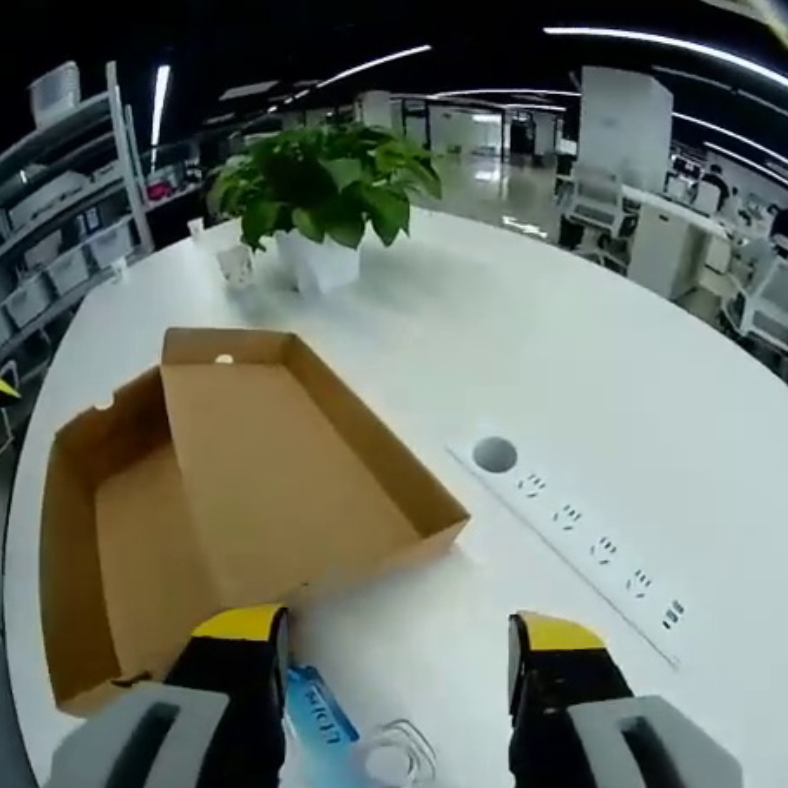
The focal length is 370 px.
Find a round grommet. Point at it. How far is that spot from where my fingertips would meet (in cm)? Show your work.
Where the fingertips would meet: at (430, 591), depth ~ 12.8 cm
Round grommet: at (495, 455), depth ~ 32.7 cm
Forward = object depth - fingertip depth = 32.7 - 12.8 = 19.9 cm
Right of the fingertips ~ 7.6 cm
Down from the fingertips ~ -4.3 cm
Total distance = sqrt(forward**2 + right**2 + down**2) = sqrt(19.9**2 + 7.6**2 + (-4.3)**2) = 21.7 cm
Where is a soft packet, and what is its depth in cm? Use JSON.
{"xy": [327, 724], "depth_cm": 15.6}
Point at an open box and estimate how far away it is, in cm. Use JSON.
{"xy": [131, 552], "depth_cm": 26.6}
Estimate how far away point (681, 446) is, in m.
0.317
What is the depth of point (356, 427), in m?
0.321
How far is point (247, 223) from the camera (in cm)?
39.6
